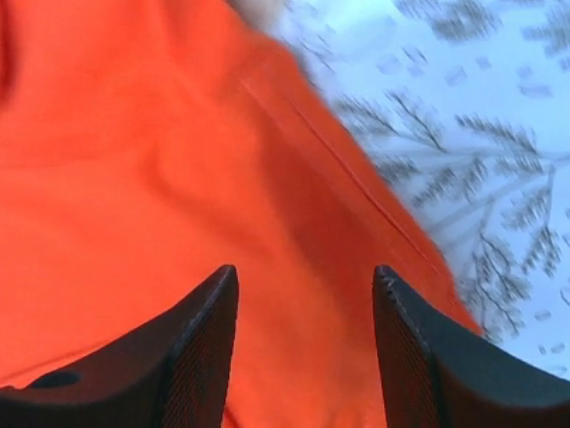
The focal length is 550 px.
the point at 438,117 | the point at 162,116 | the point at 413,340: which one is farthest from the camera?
the point at 162,116

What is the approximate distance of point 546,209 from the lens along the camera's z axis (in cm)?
17.1

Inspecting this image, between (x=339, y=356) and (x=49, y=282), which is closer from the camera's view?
(x=339, y=356)

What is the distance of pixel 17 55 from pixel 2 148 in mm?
37

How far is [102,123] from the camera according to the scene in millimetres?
206

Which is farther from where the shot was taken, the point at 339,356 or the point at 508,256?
the point at 339,356

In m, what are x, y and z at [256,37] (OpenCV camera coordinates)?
(-0.009, -0.056, 0.175)

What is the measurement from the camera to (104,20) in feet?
0.622

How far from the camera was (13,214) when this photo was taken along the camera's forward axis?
0.753 feet

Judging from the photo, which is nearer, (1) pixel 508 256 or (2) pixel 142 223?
(1) pixel 508 256

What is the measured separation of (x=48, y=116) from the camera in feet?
0.685

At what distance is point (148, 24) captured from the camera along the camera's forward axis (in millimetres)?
183

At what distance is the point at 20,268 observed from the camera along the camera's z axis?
23.8cm

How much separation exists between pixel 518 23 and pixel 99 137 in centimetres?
15.0

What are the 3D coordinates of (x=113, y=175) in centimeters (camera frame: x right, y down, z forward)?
(-6.5, -1.5, 21.2)

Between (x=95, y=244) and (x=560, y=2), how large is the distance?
0.185 meters

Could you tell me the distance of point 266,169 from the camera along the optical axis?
0.192 meters

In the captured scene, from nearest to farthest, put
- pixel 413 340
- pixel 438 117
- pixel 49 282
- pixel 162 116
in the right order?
pixel 413 340 → pixel 438 117 → pixel 162 116 → pixel 49 282

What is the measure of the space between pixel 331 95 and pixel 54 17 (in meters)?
0.103

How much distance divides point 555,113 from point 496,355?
10.6 cm

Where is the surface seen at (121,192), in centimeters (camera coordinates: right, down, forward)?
(-6.2, -0.8, 21.3)

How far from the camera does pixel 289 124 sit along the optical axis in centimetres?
18.4

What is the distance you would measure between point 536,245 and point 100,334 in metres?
0.175
